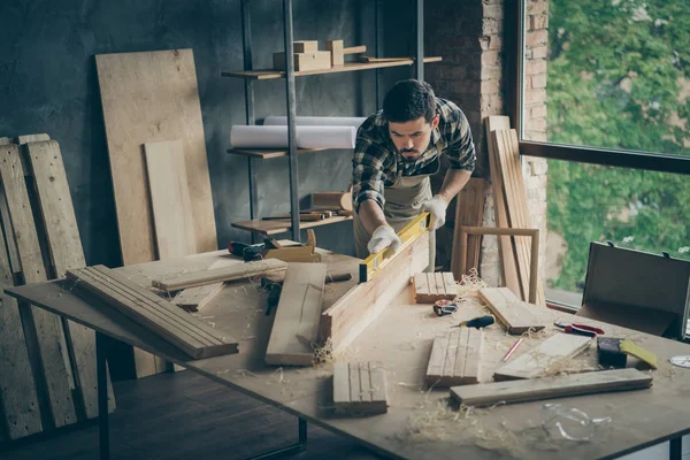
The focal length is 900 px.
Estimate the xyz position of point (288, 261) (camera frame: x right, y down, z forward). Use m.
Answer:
(-0.24, 0.13, 3.82)

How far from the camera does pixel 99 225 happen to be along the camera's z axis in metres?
4.75

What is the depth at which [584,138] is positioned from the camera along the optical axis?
520 cm

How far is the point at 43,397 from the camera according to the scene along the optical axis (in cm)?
436

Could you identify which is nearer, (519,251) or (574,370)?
(574,370)

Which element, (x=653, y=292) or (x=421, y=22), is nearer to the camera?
(x=653, y=292)

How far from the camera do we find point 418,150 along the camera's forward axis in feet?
11.8

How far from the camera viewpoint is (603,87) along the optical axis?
16.7 ft

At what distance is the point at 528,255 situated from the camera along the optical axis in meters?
5.40

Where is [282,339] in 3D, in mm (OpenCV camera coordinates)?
(-200, 351, 2863)

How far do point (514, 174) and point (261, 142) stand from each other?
154cm

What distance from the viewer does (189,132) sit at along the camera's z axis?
195 inches

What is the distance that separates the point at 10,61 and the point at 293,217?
1634mm

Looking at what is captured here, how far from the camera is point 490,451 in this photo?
86.6 inches

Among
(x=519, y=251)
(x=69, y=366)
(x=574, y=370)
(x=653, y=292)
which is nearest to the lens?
(x=574, y=370)

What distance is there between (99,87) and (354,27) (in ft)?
5.63

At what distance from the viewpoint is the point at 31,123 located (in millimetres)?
4453

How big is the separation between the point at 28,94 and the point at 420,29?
220 centimetres

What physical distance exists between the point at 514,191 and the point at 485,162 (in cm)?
27

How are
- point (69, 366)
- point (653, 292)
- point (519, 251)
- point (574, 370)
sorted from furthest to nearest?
point (519, 251), point (69, 366), point (653, 292), point (574, 370)

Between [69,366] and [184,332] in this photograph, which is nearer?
[184,332]

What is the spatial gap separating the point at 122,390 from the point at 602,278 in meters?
2.52

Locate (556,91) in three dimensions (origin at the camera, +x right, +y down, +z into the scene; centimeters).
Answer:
(126, -83, 536)
